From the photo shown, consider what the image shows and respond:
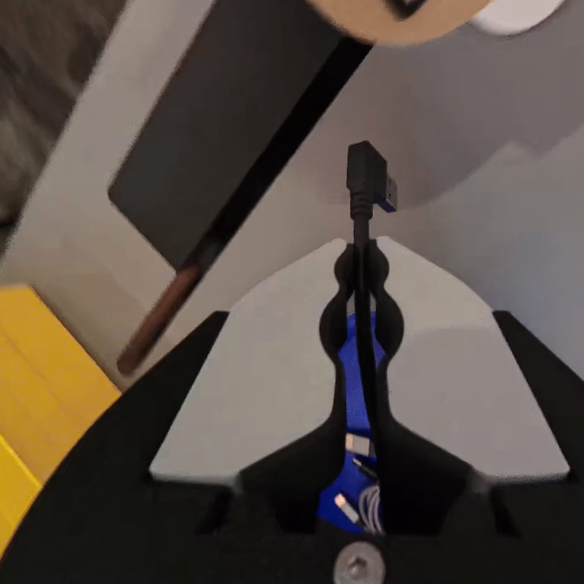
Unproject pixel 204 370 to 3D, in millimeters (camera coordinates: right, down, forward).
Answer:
(-15, 14, 85)

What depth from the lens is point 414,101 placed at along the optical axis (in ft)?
0.847

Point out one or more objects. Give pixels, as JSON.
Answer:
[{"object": "black usb cable", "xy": [363, 294]}, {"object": "blue bin", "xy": [348, 351]}]

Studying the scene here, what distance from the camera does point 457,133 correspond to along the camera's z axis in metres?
0.249

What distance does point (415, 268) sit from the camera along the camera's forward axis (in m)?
0.105

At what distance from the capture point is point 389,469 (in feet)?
0.242

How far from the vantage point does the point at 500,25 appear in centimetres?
22.3

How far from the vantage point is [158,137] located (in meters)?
0.357

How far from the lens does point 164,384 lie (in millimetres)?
84

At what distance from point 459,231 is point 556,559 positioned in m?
0.240

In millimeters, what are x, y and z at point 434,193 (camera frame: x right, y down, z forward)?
(97, -66, 264)

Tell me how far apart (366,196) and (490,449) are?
0.288 feet

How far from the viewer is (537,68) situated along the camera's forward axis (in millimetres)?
221
